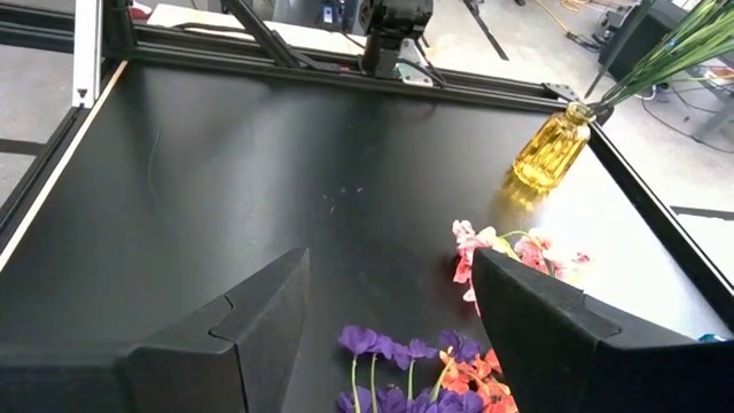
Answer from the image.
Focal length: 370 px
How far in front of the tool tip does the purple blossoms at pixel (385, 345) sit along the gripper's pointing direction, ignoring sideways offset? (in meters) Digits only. 0.133
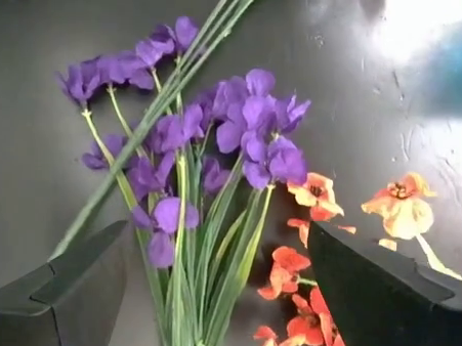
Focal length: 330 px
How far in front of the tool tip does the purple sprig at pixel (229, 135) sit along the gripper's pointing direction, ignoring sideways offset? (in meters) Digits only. 0.084
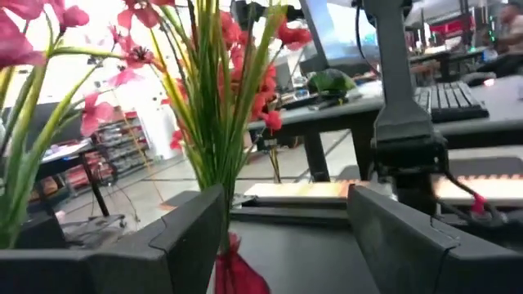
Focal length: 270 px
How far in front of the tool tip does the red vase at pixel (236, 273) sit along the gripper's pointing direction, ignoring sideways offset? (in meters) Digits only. 0.117
